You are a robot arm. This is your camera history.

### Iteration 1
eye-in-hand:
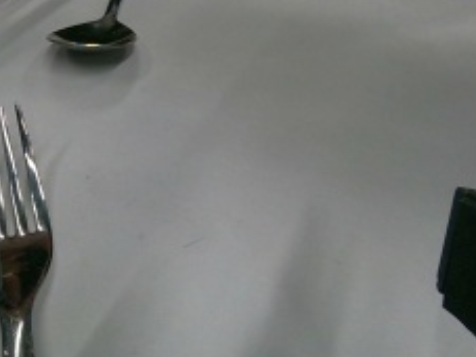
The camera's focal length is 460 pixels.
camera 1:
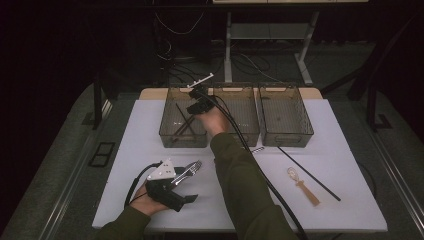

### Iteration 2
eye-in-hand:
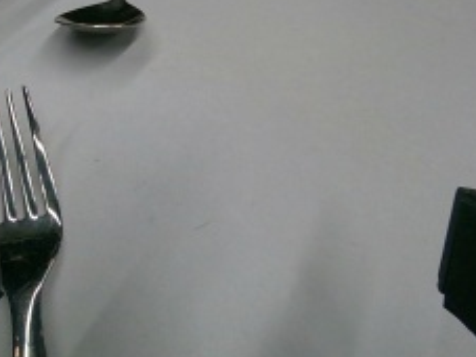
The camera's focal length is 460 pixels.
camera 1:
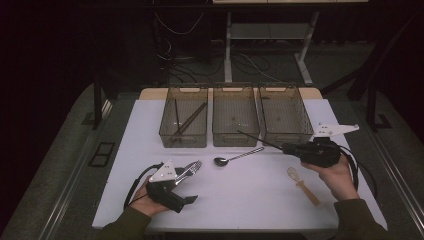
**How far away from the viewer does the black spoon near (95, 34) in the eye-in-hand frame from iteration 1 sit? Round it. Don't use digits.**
nineteen centimetres

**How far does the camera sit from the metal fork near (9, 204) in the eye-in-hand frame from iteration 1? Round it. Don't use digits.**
fourteen centimetres

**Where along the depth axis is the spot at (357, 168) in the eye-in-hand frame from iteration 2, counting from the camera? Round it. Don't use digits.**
seventeen centimetres

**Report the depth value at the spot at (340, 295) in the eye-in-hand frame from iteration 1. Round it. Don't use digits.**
fifteen centimetres

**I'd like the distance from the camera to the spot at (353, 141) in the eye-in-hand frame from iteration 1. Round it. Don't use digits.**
nineteen centimetres

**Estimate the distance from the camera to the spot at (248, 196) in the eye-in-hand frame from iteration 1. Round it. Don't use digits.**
sixteen centimetres

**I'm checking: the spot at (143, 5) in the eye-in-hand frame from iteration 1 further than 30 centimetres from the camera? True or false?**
false

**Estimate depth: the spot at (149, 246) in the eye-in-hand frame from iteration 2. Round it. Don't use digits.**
fourteen centimetres

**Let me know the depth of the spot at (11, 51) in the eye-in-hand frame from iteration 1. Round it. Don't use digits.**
nineteen centimetres

